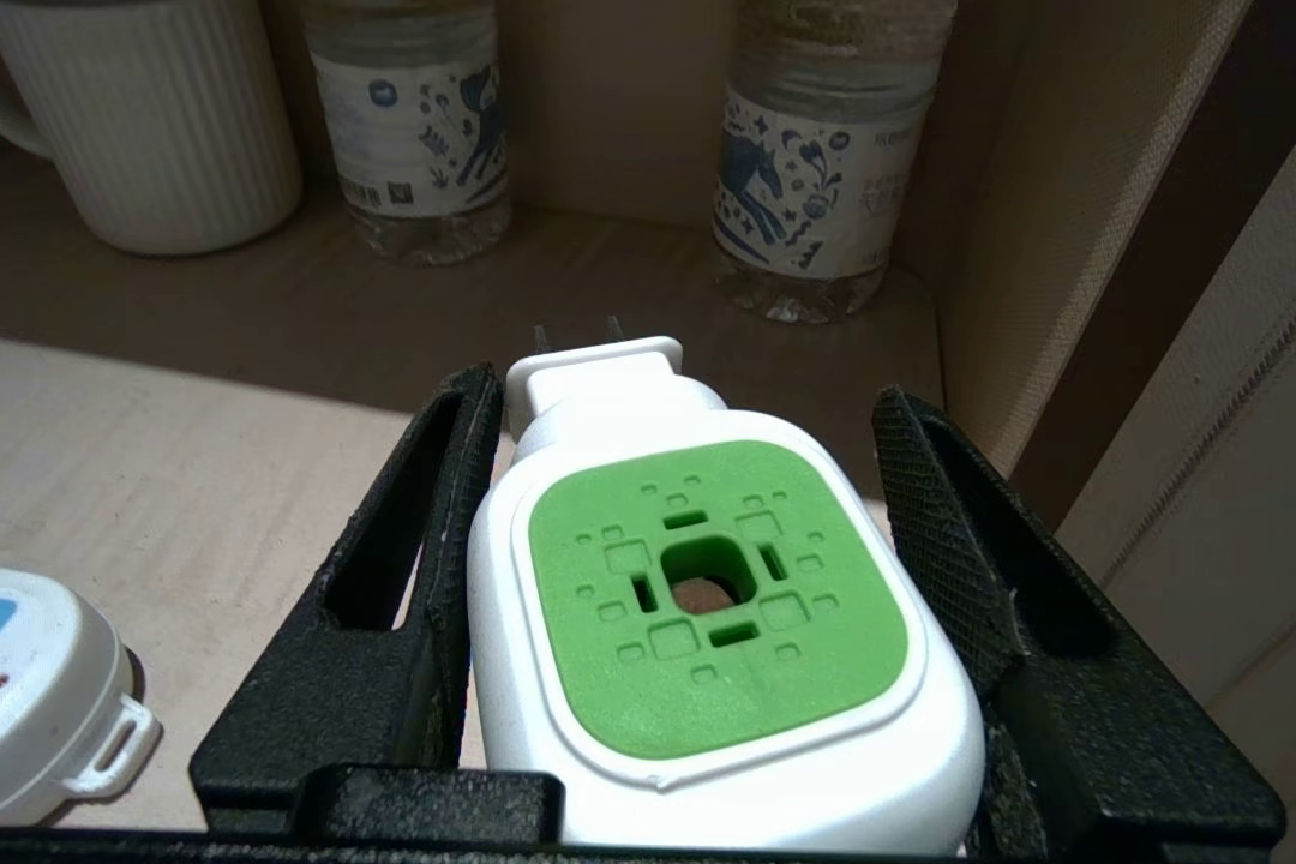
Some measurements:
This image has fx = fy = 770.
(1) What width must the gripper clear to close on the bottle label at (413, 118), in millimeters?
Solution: 67 mm
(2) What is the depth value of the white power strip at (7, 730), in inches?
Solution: 5.8 in
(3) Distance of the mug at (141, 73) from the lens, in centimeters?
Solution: 28.3 cm
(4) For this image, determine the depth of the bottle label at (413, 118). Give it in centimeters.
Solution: 28.5 cm
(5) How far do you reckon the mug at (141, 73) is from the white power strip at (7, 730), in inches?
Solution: 9.5 in
